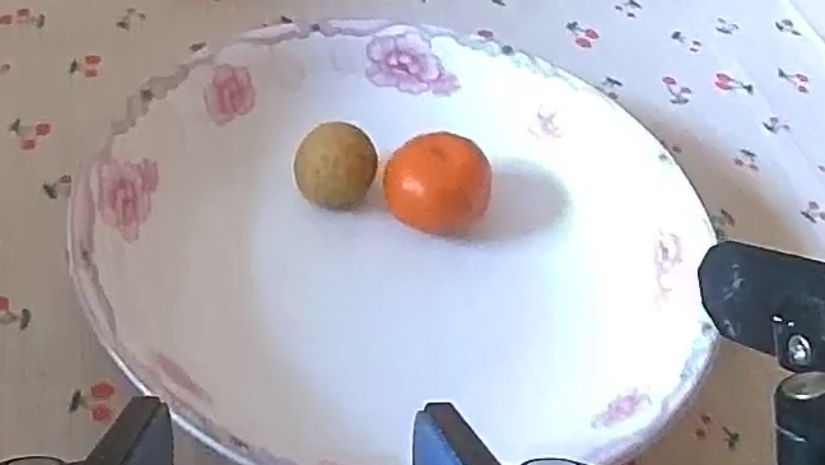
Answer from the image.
Input: With fingers that open to 0.4 inches, is the brown longan narrow enough for the gripper to close around it?
Output: No
Input: Which 3D move takes the brown longan at (336,164) to the white flowered plate at (367,348), stated as camera left/right, up/down and forward/back distances? [inches] Positive means right and up and forward.
Output: [0.3, -2.0, -1.0]
Input: Toward the white flowered plate at (367,348), how far does the small orange at (436,182) need to go in each camera direction: left/right, up/down, forward/back? [inches] Use signs: + is right and up and forward.
Output: [-0.8, -1.8, -0.7]
